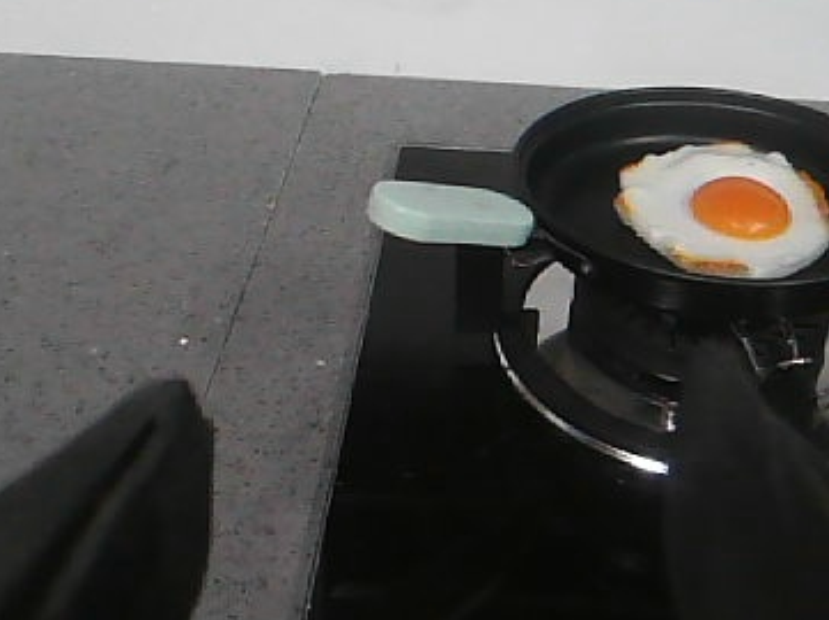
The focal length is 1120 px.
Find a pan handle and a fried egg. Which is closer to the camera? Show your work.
Pan handle: at (414, 212), depth ≈ 37.6 cm
Fried egg: at (726, 207), depth ≈ 46.1 cm
Depths: 37.6 < 46.1
Closer: pan handle
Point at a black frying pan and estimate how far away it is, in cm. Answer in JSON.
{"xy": [572, 155], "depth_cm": 50.0}
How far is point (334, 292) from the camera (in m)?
0.54
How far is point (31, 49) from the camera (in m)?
0.75
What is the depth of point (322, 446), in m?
0.45
